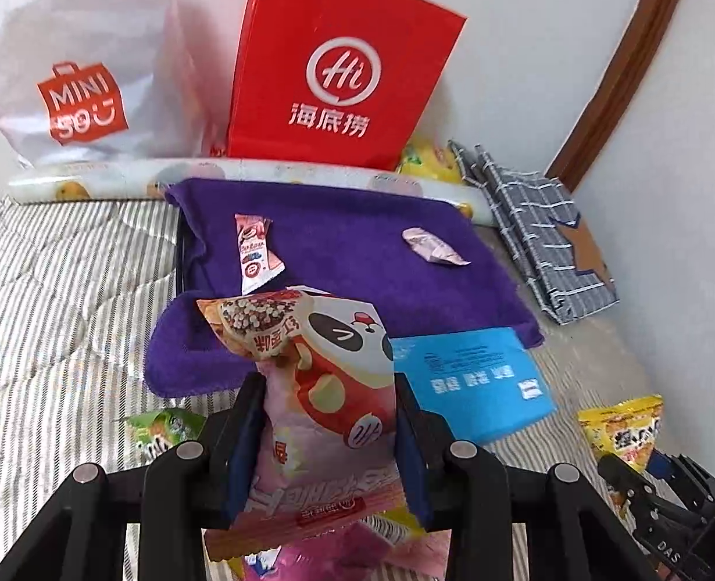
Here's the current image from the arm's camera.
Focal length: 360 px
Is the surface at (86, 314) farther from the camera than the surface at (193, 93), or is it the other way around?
The surface at (193, 93).
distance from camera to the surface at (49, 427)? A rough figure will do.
6 inches.
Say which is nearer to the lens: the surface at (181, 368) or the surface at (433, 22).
The surface at (181, 368).
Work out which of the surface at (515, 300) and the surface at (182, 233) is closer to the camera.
The surface at (182, 233).
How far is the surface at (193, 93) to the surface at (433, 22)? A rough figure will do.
11 inches.
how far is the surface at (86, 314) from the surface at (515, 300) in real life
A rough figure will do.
16 inches.
